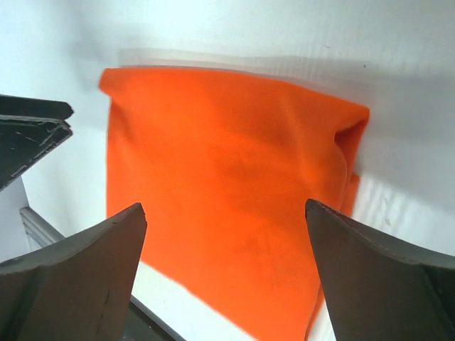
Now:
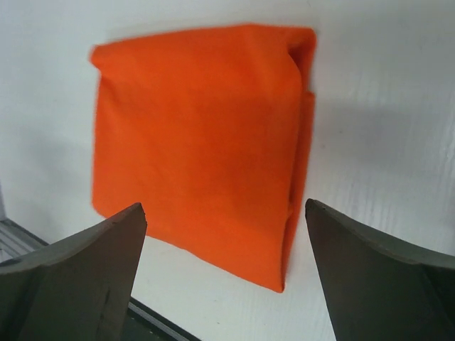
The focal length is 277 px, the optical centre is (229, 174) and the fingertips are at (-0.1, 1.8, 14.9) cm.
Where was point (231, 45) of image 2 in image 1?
[263, 104]
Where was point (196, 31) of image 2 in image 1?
[221, 76]
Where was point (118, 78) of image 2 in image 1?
[131, 109]
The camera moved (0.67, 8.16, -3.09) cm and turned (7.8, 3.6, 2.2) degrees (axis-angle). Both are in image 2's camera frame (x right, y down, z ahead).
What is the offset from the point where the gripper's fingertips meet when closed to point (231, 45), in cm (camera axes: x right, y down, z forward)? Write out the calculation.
Same point in image 1: (263, 104)
Lens distortion: small
Corrected for the turn = (263, 104) rotated by (-7.8, -3.6, -2.2) degrees = (243, 142)
Shift in y = 142 - 45 = 97 px
Pixels from centre = 142 - 174 = -32 px
Depth = (focal length * move down - pixels from centre * move ahead) / shift = (277 * 8.16 - (-32) * (-3.09)) / 97 = (2260.32 - 98.88) / 97 = 2161.44 / 97 = 22.3 cm
Right of the camera = (x - centre x) * depth / focal length = (231 - 229) * 22.3 / 277 = 0.2 cm
Down from the camera = (y - centre y) * depth / focal length = (45 - 174) * 22.3 / 277 = -10.4 cm
Offset = (right, down, depth) - fingertips = (0.2, -10.4, 22.3) - (-0.1, 1.8, 14.9) = (0.3, -12.2, 7.4) cm
Between the fingers? no
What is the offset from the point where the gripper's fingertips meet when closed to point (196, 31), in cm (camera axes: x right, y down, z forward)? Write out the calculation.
Same point in image 1: (221, 76)
Lens distortion: small
Corrected for the turn = (221, 76) rotated by (-7.8, -3.6, -2.2) degrees = (201, 117)
Shift in y = 117 - 31 = 86 px
Pixels from centre = 117 - 174 = -57 px
Depth = (focal length * move down - pixels from centre * move ahead) / shift = (277 * 8.16 - (-57) * (-3.09)) / 86 = (2260.32 - 176.13) / 86 = 2084.19 / 86 = 24.2 cm
Right of the camera = (x - centre x) * depth / focal length = (196 - 229) * 24.2 / 277 = -2.9 cm
Down from the camera = (y - centre y) * depth / focal length = (31 - 174) * 24.2 / 277 = -12.5 cm
Offset = (right, down, depth) - fingertips = (-2.9, -12.5, 24.2) - (-0.1, 1.8, 14.9) = (-2.8, -14.3, 9.3) cm
Between the fingers? no
